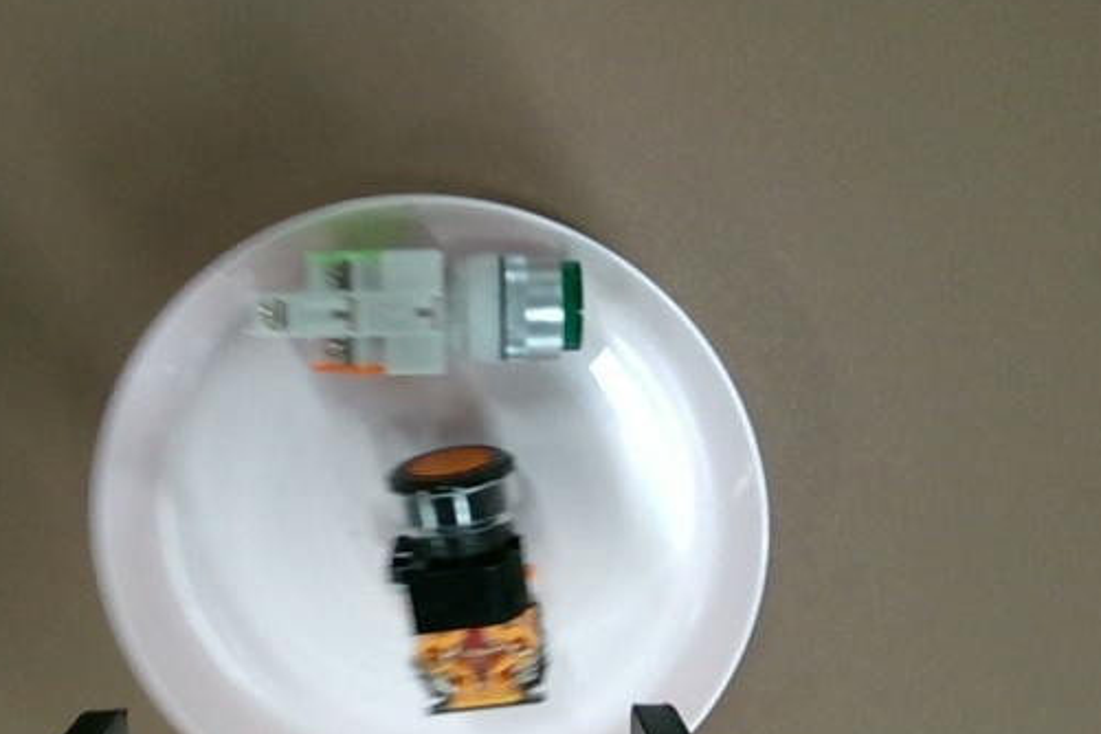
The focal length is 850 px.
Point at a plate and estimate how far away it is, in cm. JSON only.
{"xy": [242, 508], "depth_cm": 25.4}
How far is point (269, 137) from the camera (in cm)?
23.6
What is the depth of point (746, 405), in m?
0.24
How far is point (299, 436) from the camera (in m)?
0.25
